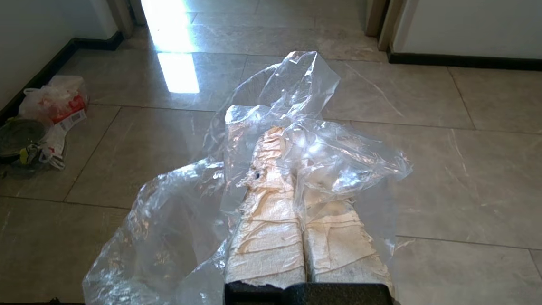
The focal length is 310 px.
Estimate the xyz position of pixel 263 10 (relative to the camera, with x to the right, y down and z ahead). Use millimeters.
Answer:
(-42, -736, 1593)

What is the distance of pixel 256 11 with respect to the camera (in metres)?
1.585

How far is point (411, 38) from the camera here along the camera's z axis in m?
1.197

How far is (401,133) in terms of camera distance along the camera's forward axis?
1.008 meters

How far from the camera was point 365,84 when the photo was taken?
46.34 inches

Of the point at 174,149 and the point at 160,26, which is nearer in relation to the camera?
the point at 174,149

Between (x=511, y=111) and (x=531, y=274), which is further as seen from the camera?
(x=511, y=111)

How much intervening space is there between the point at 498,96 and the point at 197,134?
3.584 feet

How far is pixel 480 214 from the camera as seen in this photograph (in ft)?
2.664

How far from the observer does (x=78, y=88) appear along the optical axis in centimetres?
104.3

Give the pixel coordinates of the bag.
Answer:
(196, 212)

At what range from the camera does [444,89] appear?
115.7 cm

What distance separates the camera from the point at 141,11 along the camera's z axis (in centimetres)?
143.2

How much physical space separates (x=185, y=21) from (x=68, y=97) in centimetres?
73.9

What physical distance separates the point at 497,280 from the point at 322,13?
1.352m

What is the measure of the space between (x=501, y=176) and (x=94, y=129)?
50.48 inches

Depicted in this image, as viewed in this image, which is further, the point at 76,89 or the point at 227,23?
the point at 227,23

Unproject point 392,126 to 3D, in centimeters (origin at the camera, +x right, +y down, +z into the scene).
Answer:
(40.3, -8.8, 102.9)
